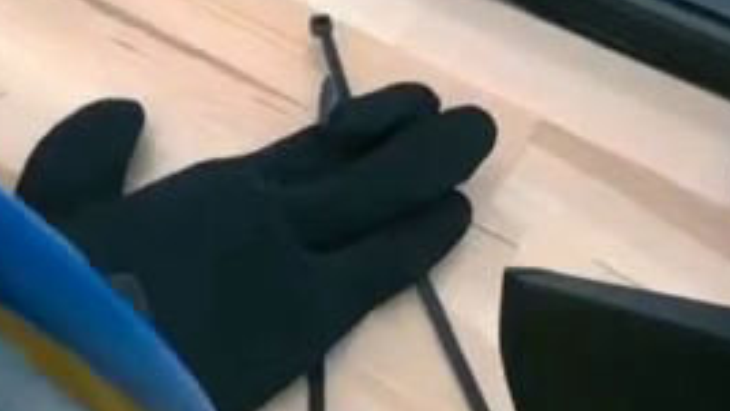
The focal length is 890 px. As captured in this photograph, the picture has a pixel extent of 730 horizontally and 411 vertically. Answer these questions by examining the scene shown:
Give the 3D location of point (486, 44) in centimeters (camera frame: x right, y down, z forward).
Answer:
(4.5, -6.3, 34.7)

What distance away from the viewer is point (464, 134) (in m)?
0.289

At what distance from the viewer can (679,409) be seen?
76 millimetres

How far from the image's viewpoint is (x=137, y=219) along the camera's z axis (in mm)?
259

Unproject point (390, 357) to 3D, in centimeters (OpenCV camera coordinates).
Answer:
(0.6, 4.6, 27.2)

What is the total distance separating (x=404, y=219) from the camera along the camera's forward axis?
0.280 metres

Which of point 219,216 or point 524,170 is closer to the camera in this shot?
point 219,216

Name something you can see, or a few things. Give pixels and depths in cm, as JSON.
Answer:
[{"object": "glove", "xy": [273, 246], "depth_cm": 26.2}]

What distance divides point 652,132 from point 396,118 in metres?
0.099

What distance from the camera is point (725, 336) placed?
7.1 centimetres

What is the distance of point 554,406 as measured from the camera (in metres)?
0.091

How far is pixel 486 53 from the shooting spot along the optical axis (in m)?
0.345

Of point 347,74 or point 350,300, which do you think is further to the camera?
point 347,74

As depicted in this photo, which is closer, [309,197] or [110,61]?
[309,197]

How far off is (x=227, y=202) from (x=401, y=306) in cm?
6.4

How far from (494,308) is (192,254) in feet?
0.315

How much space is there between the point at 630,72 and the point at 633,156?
41mm

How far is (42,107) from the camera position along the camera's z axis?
307 mm
